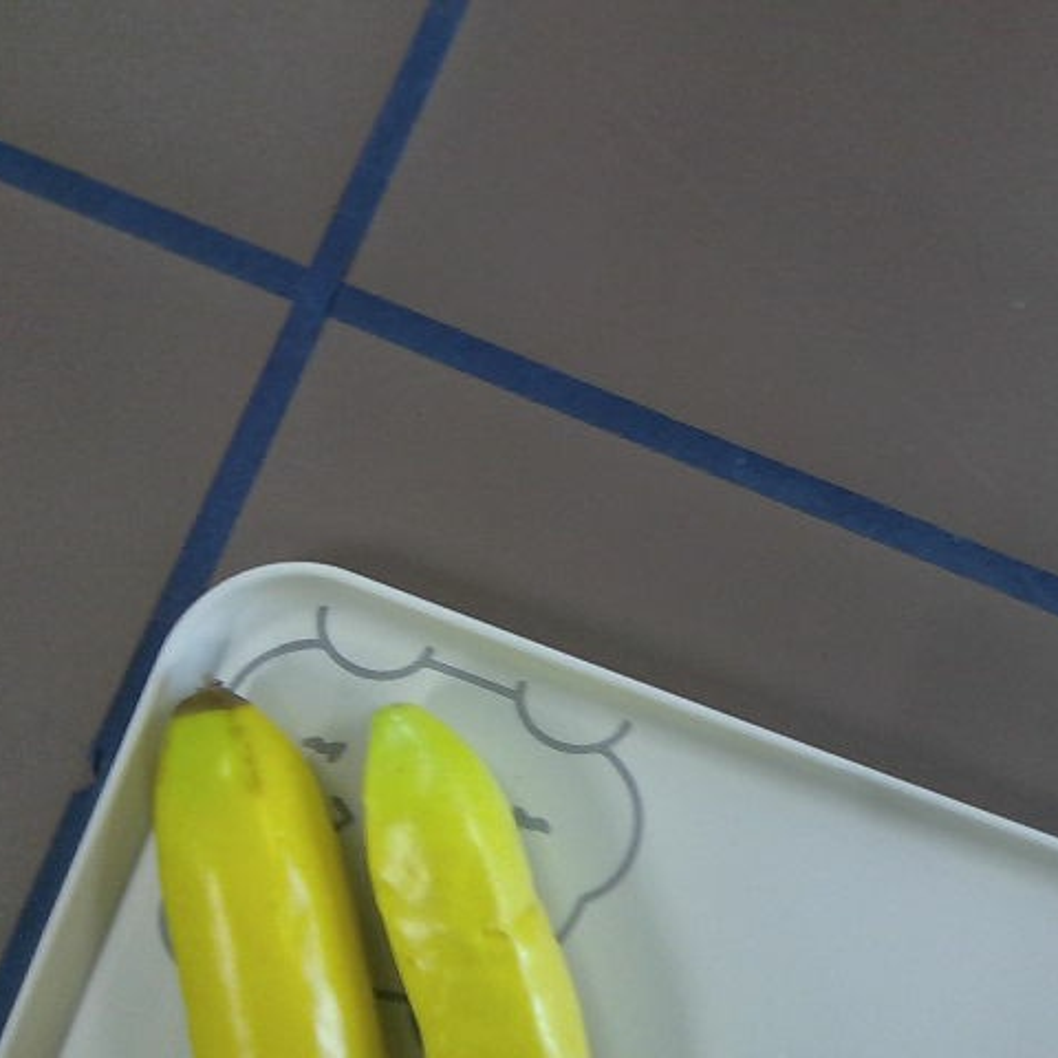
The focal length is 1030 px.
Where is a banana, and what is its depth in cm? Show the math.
Position in the image: (263, 924)
Opposite edges: (165, 898), (342, 862)
Apparent size = √((342 − 165)² + (898 − 862)²) = 181 px
True size ≈ 3.9 cm
Depth = focal length × true size / apparent size = 1030 × 3.9 / 181 = 22.2 cm
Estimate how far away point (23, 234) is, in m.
0.27
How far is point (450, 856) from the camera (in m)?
0.23
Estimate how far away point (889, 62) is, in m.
0.28
